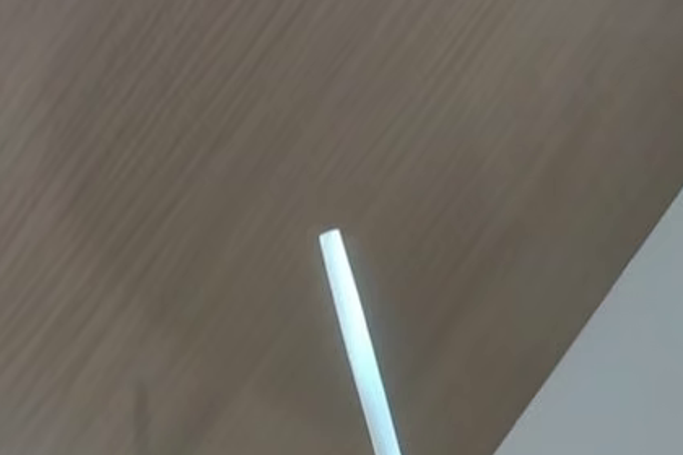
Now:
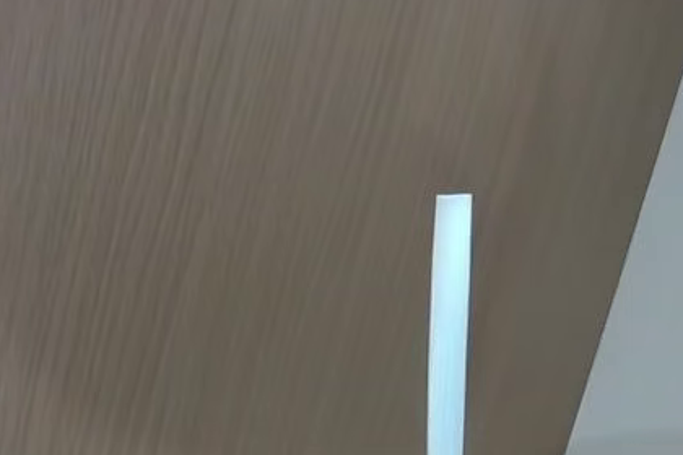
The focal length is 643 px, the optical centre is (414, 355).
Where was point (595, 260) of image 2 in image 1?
[586, 302]
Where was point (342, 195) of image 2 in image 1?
[396, 147]
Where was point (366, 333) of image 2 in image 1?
[375, 281]
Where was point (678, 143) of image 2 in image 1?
out of view
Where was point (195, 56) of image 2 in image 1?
out of view
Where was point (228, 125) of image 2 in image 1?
[327, 45]
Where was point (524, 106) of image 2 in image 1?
[568, 135]
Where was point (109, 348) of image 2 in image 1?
[164, 196]
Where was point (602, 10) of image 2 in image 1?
[656, 79]
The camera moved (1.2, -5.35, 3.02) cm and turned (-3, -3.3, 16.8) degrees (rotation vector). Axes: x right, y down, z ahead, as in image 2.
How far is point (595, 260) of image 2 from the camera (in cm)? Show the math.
In image 1: (586, 302)
Lens distortion: small
Corrected for the turn = (586, 302) rotated by (3, 3.3, -16.8) degrees = (599, 213)
Disparity in y = 213 − 260 = -47 px
Pixels from centre = 213 − 355 = -142 px
Depth = (focal length × move down − pixels from centre × move ahead) / disparity = (643 × (-5.35) − (-142) × 3.02) / (-47) = (-3440.05 − (-428.84)) / (-47) = -3011.21 / (-47) = 64.1 cm
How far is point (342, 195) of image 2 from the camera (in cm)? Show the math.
In image 1: (396, 147)
Lens distortion: small
Corrected for the turn = (396, 147) rotated by (3, 3.3, -16.8) degrees = (367, 119)
Disparity in y = 119 − 195 = -76 px
Pixels from centre = 119 − 355 = -236 px
Depth = (focal length × move down − pixels from centre × move ahead) / disparity = (643 × (-5.35) − (-236) × 3.02) / (-76) = (-3440.05 − (-712.72)) / (-76) = -2727.33 / (-76) = 35.9 cm
